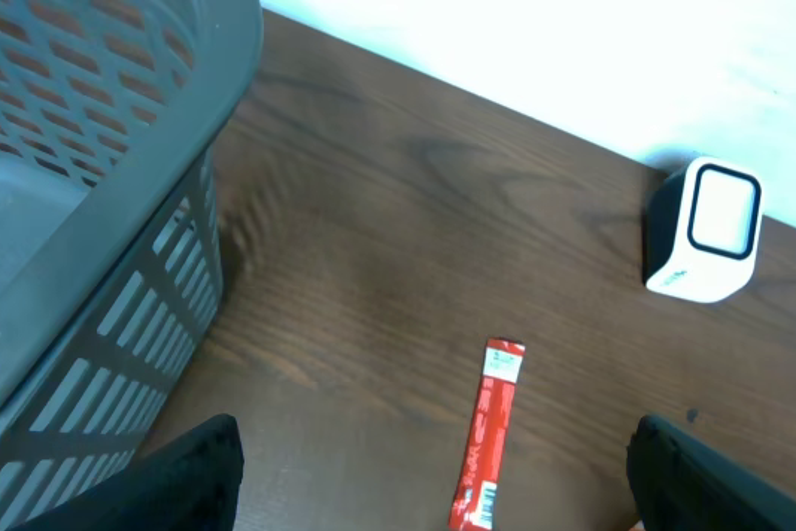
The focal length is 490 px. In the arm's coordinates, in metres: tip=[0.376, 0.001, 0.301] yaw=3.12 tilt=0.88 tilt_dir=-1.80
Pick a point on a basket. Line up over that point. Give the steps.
Basket: at (100, 82)
Spot straight below the gripper: (331, 463)
Error right in the picture ≈ -0.146 m
Error up in the picture ≈ 0.176 m
Picture right, in the arm's axes = (cos(yaw), sin(yaw)) = (cos(3.12), sin(3.12)) = (-1.000, 0.022)
Picture up, in the arm's axes = (-sin(yaw), cos(yaw)) = (-0.022, -1.000)
Move = error right × picture right + error up × picture up = -0.146 × (-1.000, 0.022) + 0.176 × (-0.022, -1.000) = (0.142, -0.179) m
New position = tip + move = (0.376, 0.001) + (0.142, -0.179) = (0.518, -0.178) m
Distance to move = √(0.142² + (-0.179)²) = 0.228 m
Lined up already (within 0.02 m)? 0.228 ≥ 0.02, so no
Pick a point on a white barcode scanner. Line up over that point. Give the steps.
White barcode scanner: at (704, 209)
Spot straight below the gripper: (331, 463)
Error right in the picture ≈ 0.319 m
Error up in the picture ≈ 0.225 m
Picture right, in the arm's axes = (cos(yaw), sin(yaw)) = (cos(3.12), sin(3.12)) = (-1.000, 0.022)
Picture up, in the arm's axes = (-sin(yaw), cos(yaw)) = (-0.022, -1.000)
Move = error right × picture right + error up × picture up = 0.319 × (-1.000, 0.022) + 0.225 × (-0.022, -1.000) = (-0.324, -0.218) m
New position = tip + move = (0.376, 0.001) + (-0.324, -0.218) = (0.052, -0.217) m
Distance to move = √((-0.324)² + (-0.218)²) = 0.391 m
Lined up already (within 0.02 m)? 0.391 ≥ 0.02, so no
